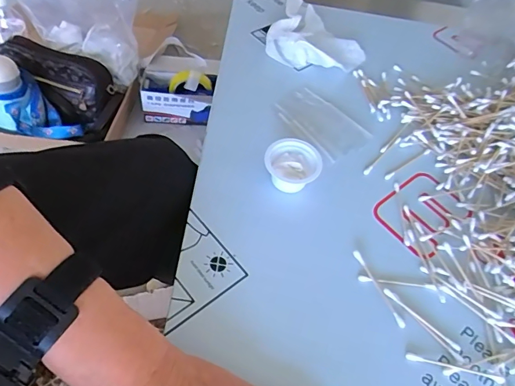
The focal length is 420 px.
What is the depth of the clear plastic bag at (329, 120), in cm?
47.3
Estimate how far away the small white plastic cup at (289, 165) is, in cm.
41.3
